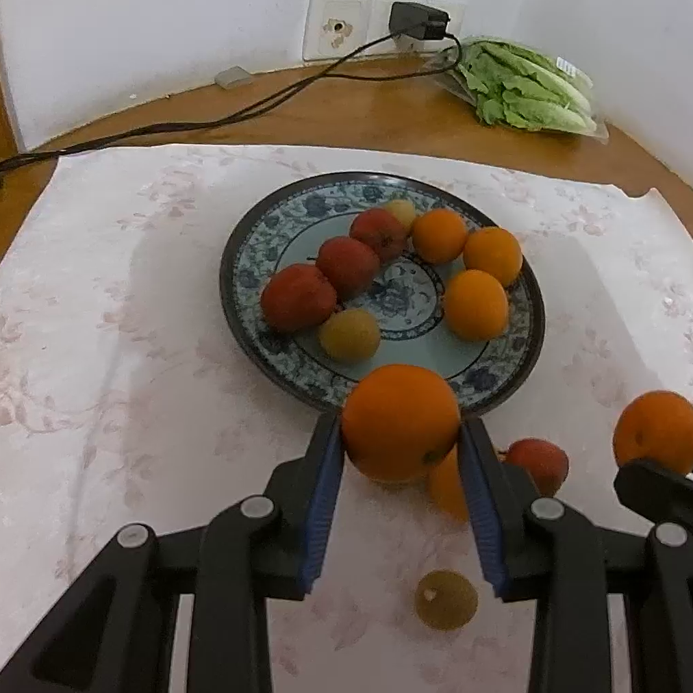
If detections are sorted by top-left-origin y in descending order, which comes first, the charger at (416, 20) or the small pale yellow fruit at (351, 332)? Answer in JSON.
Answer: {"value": "the small pale yellow fruit"}
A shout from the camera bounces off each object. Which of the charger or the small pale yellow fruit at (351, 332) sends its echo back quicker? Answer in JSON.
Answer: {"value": "the small pale yellow fruit"}
